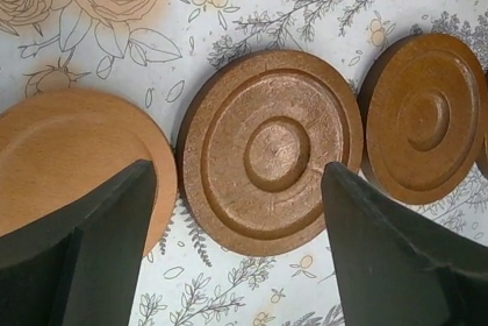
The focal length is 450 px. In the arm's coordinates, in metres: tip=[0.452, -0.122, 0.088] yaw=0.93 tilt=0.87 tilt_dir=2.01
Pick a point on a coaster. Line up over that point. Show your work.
Coaster: pixel (274, 115)
Spot straight below the gripper: (167, 136)
Error right in the image ≈ 0.057 m
Error up in the image ≈ 0.006 m
Image right, in the arm's axes = (cos(yaw), sin(yaw)) = (cos(0.93), sin(0.93)) = (0.598, 0.802)
Image up, in the arm's axes = (-sin(yaw), cos(yaw)) = (-0.802, 0.598)
Move = error right · image right + error up · image up = 0.057 · (0.598, 0.802) + 0.006 · (-0.802, 0.598) = (0.029, 0.049) m
Goal = tip + move = (0.452, -0.122) + (0.029, 0.049) = (0.481, -0.073) m
Length of the move = √(0.029² + 0.049²) = 0.057 m
Lined up to begin with (within 0.02 m)? 0.057 ≥ 0.02, so no
